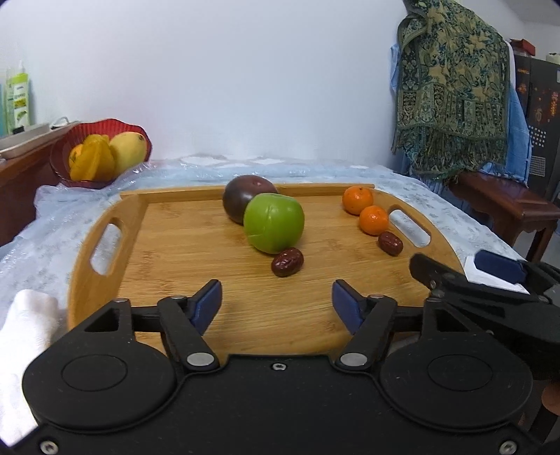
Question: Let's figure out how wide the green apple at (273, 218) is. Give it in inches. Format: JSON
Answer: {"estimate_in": 2.2}

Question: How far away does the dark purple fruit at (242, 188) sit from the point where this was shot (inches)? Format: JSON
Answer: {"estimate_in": 11.1}

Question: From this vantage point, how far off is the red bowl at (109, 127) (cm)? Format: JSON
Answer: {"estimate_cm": 47.6}

